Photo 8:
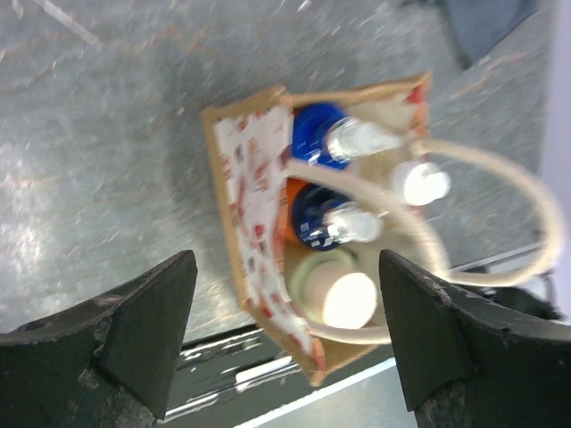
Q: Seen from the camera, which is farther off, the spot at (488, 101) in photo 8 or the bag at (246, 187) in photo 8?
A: the spot at (488, 101) in photo 8
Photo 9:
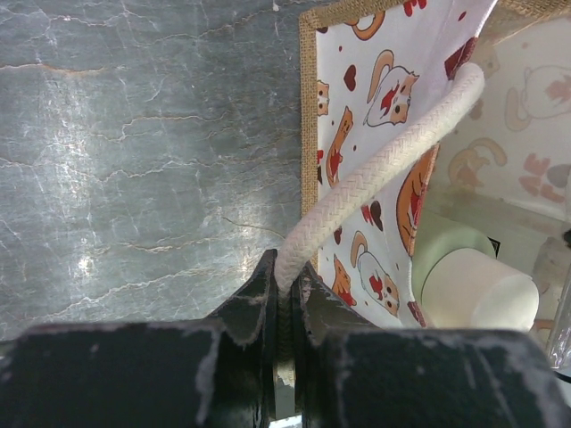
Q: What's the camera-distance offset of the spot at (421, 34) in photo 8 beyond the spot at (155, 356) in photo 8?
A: 34.5 cm
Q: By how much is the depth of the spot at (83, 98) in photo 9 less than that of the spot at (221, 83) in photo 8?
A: 13.1 cm
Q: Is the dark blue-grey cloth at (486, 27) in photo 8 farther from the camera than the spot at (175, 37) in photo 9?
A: yes
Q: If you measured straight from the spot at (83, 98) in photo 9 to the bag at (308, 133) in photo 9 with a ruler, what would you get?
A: 15.1 cm
